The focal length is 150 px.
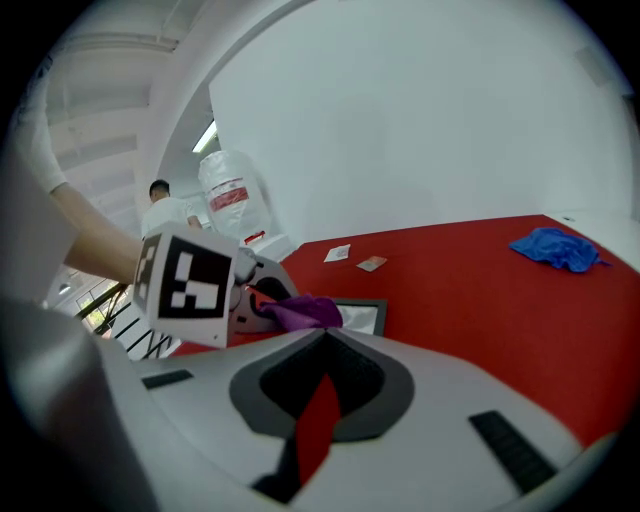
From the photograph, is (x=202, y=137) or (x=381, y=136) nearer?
(x=381, y=136)

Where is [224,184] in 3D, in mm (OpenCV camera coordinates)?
(-423, -301, 546)

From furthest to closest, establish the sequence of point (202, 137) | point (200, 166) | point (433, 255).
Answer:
point (202, 137), point (200, 166), point (433, 255)

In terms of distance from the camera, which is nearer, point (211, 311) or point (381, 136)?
point (211, 311)

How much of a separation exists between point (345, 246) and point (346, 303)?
1.132 feet

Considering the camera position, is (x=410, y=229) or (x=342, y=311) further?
(x=410, y=229)

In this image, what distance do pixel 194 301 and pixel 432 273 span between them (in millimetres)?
397

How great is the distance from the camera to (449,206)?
478 mm

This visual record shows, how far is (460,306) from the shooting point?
0.197 m

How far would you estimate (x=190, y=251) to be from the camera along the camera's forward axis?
0.269 ft

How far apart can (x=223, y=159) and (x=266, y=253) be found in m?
0.473

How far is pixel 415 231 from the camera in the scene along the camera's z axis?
0.529 m

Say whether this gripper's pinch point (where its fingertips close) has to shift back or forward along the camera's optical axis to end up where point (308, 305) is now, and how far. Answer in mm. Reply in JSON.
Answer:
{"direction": "forward", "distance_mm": 80}

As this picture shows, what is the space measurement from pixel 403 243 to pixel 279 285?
1.429 ft

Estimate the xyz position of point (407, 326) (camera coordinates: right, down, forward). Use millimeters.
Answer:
(134, 114, 210)

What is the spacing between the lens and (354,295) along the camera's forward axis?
323mm

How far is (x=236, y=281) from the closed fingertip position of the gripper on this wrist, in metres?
0.080

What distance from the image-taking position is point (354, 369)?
0.073m

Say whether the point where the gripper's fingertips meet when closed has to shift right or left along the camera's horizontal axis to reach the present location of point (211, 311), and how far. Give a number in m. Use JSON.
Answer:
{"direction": "left", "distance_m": 0.076}

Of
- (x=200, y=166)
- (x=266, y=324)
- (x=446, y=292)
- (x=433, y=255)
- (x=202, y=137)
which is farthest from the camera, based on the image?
(x=202, y=137)

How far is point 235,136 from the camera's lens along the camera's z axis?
69.7cm

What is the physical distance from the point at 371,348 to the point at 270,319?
0.144 metres

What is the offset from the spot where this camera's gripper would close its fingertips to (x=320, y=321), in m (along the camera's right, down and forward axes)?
(0.003, 0.034, 0.082)

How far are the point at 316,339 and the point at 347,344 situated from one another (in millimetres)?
21

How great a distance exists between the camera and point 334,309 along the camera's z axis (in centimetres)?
20.6

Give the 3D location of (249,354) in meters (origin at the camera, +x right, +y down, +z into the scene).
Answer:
(-0.038, 0.051, 0.065)

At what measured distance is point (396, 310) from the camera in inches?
9.70
